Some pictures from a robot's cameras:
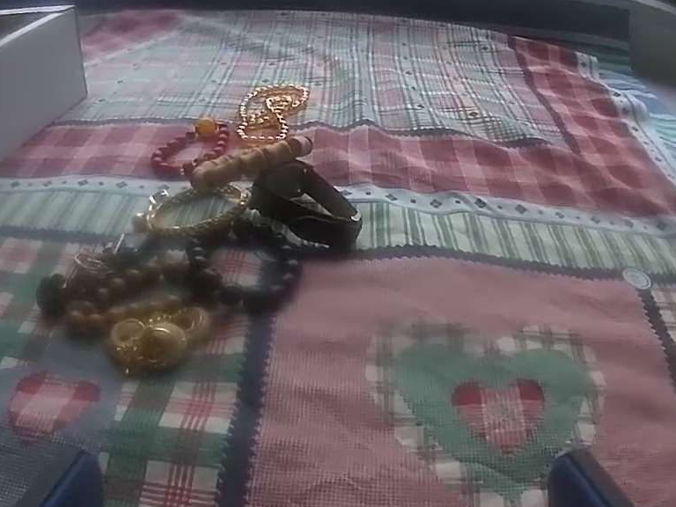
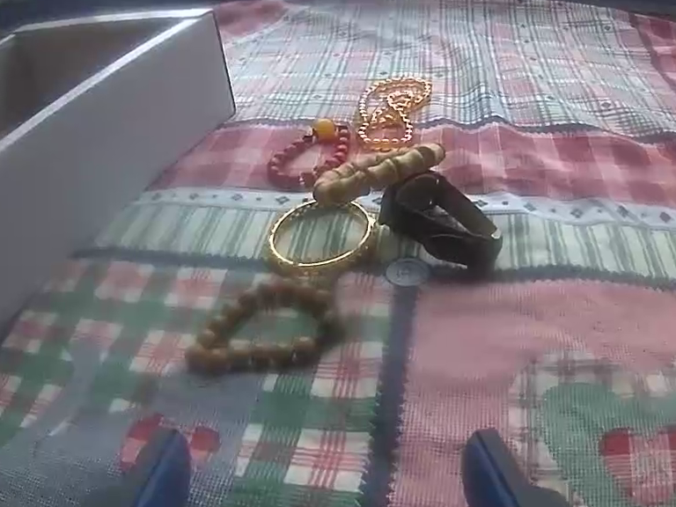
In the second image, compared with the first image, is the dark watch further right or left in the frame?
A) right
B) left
A
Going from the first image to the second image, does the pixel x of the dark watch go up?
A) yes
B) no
A
